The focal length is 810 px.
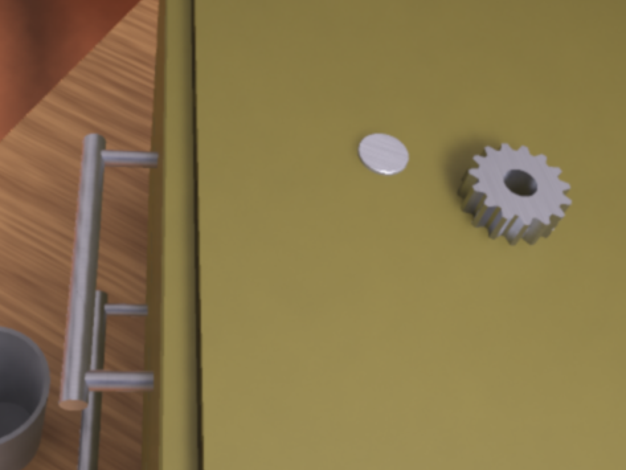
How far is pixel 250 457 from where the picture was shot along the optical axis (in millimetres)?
228

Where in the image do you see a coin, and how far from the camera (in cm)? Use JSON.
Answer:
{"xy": [383, 154], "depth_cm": 29.9}

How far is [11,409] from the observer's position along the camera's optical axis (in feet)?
1.689

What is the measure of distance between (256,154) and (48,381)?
0.233 m

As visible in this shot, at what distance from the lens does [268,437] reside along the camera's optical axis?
232 mm

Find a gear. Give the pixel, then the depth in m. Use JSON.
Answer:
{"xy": [508, 207], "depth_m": 0.282}

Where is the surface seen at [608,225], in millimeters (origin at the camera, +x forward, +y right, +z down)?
(302, 104, -4)

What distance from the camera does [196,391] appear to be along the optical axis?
244mm

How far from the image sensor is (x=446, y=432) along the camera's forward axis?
0.244 m

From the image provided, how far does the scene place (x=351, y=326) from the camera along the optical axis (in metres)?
0.258

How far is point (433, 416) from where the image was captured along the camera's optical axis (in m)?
0.246

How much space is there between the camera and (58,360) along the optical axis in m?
0.544

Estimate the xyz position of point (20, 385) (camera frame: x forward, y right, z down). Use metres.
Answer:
(0.499, -0.184, 0.095)

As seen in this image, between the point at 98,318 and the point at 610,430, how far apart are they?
1.019ft
